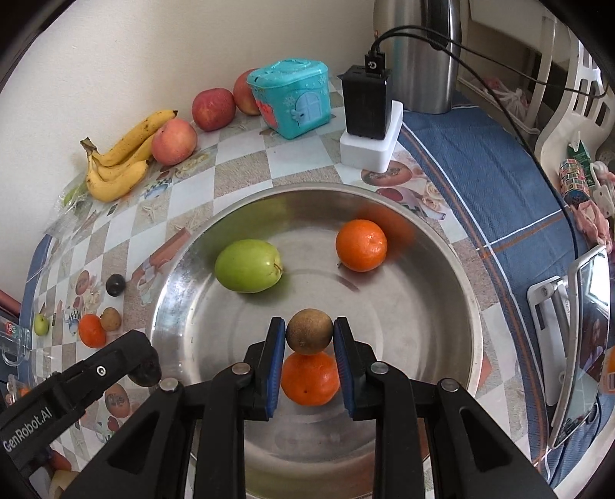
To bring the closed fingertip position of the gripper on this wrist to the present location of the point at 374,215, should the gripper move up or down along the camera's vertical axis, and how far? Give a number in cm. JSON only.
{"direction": "up", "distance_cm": 7.2}

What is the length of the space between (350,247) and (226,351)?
0.397 feet

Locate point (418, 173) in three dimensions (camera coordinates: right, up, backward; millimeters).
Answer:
(113, 92, -206)

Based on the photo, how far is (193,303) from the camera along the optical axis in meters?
0.18

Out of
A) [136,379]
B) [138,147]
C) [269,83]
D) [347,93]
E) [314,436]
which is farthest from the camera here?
[138,147]

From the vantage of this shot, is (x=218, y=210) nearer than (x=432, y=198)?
No

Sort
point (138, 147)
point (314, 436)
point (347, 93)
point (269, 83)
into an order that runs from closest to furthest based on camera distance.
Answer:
1. point (314, 436)
2. point (347, 93)
3. point (269, 83)
4. point (138, 147)

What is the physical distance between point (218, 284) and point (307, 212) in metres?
0.10

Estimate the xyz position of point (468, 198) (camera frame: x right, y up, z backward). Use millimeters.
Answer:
(158, 64, -184)

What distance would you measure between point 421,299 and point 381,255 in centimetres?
4.3

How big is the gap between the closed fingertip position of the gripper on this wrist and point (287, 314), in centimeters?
4.5

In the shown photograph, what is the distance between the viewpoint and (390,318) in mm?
155

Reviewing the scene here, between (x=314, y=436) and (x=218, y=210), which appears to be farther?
(x=218, y=210)

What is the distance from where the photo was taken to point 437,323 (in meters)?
0.14

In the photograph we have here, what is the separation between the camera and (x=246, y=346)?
0.17 metres

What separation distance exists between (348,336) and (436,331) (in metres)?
0.08

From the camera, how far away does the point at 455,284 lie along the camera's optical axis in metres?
0.13

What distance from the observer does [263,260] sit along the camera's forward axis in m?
0.16

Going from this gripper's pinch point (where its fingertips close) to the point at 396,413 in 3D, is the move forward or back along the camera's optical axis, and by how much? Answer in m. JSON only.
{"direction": "back", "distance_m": 0.073}

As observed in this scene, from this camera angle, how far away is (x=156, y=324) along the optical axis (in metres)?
0.15

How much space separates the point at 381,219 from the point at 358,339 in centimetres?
8.7

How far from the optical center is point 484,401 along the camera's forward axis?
0.366ft

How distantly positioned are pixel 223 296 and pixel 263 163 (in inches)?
6.10

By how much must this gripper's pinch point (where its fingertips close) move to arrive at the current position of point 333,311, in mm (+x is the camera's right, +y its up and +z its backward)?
(18, 3, -37)

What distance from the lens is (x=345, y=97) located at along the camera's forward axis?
16.3 centimetres

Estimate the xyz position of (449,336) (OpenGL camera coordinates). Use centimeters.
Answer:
(9.2, -4.6, -12.6)

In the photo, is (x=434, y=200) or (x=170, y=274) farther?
(x=434, y=200)
